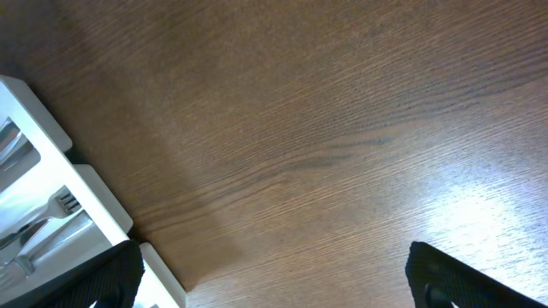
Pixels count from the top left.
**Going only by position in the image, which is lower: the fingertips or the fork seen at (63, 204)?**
the fingertips

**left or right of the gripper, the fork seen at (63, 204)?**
left

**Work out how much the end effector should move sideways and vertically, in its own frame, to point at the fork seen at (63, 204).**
left 22.6 centimetres, down 10.3 centimetres

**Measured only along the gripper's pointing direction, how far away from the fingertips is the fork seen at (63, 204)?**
approx. 17.4 centimetres

